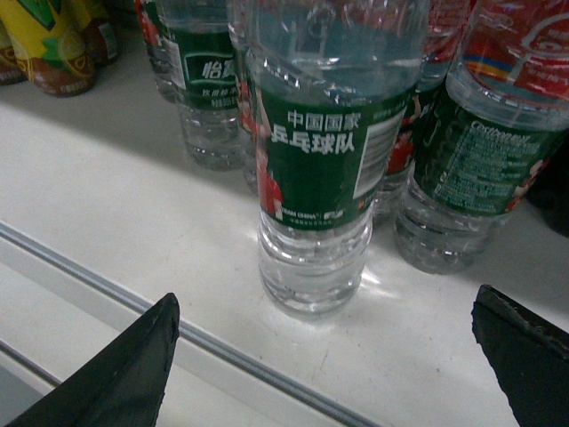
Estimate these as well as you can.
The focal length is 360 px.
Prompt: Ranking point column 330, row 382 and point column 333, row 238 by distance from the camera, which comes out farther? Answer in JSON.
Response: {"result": "point column 330, row 382"}

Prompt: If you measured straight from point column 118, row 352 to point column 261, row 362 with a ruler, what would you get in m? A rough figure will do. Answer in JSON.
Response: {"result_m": 0.14}

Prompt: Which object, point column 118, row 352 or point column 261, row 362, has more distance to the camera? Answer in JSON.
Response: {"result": "point column 261, row 362"}

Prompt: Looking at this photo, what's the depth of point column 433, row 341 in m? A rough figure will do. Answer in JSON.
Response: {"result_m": 0.21}

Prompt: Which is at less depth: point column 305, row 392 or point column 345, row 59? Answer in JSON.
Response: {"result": "point column 345, row 59"}

